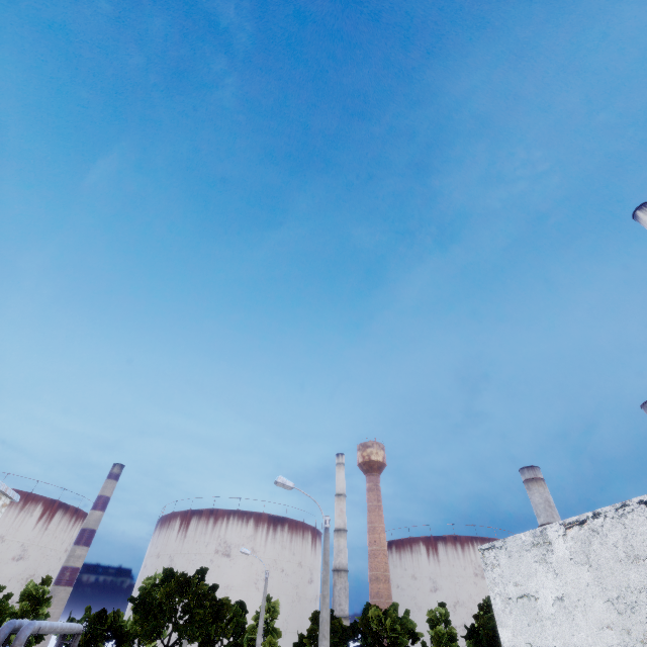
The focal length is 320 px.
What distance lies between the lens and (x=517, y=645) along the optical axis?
33.2ft

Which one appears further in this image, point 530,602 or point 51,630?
point 51,630

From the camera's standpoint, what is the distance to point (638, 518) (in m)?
7.84

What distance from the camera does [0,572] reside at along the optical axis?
7850 centimetres

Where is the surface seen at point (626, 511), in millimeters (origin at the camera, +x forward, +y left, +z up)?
(8109, -7590, -4701)

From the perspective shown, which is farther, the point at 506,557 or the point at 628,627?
the point at 506,557

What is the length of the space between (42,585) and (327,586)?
3810 centimetres

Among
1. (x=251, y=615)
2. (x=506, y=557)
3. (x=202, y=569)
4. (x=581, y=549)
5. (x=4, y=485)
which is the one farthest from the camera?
(x=251, y=615)

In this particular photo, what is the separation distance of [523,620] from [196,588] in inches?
1402

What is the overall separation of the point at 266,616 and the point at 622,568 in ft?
135

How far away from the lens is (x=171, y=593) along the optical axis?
33844mm

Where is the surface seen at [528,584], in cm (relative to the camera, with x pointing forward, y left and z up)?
(1020, -645, -824)

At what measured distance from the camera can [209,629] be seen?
35.9 meters

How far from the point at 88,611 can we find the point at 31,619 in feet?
15.0

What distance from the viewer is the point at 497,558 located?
11.5m

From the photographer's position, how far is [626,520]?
26.5ft

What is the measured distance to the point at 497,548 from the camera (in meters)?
11.6

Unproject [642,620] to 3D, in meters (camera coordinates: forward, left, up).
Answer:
(7.37, -7.27, -6.76)

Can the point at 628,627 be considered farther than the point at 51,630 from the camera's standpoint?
No

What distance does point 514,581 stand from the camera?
10695 mm

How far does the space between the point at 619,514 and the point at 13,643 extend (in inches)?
1151

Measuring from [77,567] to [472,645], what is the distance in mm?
86129

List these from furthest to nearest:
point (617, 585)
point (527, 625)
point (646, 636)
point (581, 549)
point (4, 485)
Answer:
point (4, 485)
point (527, 625)
point (581, 549)
point (617, 585)
point (646, 636)
